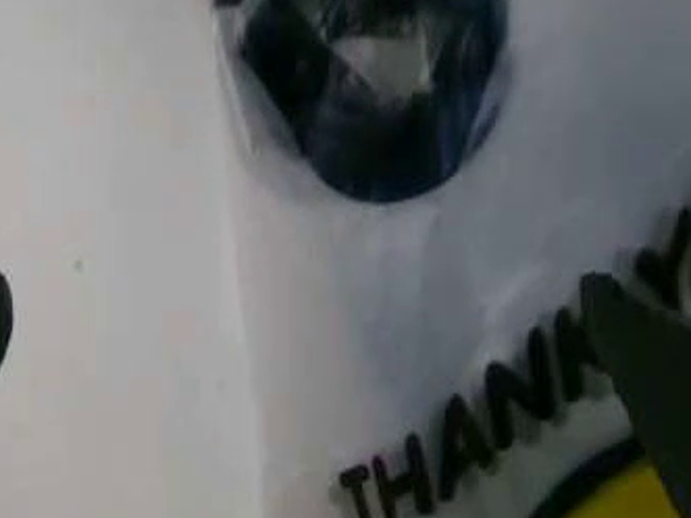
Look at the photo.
Input: Could you work out the distance between point (596, 40) and point (556, 154), in cm? Leave out the unit.
Output: 2.1
Input: Say the depth of point (546, 88). Use cm. Leave out the unit.
Output: 17.2
Input: Distance, point (30, 313) to point (675, 198), in cm? Leave out the unit.
Output: 21.5
Input: Need depth of point (596, 40) from the camera. Use cm. Leave out the unit.
Output: 16.9
Input: Would point (675, 198) be farther from the viewpoint than point (30, 306)? Reply YES or NO.
Output: NO
Input: Roughly how much farther back than point (556, 154) is point (30, 313), in cm? Leave out the unit.
Output: 7.6
Input: Give the 3D distance separating point (546, 88) and point (30, 306). Use cm. Leave out the unit.
Output: 19.2
Input: How much distance separates the camera from point (640, 9), in cm? Leave out the unit.
Output: 16.8
